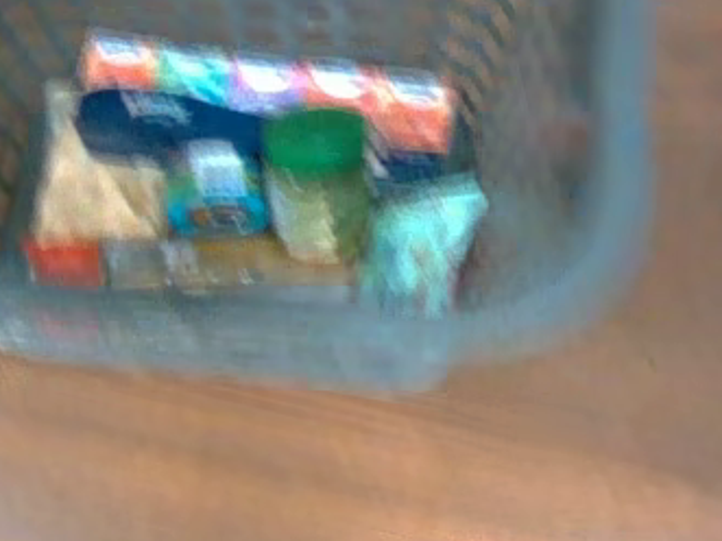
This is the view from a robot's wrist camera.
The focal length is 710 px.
A ruler laid along the green-lidded jar at (x=315, y=138) would read about 9.9 cm.
